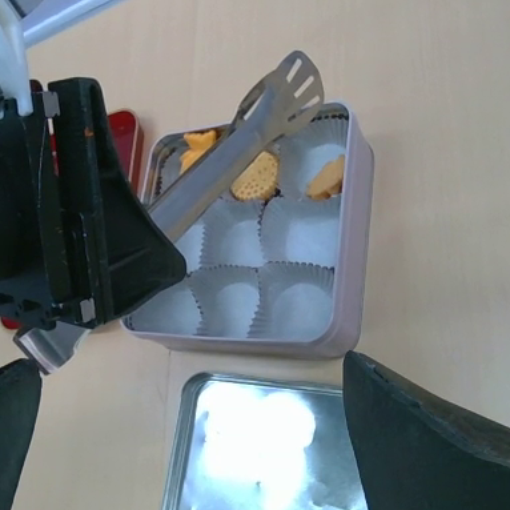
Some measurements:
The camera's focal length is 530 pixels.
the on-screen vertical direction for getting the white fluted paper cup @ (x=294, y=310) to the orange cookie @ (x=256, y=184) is up
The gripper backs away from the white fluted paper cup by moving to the left.
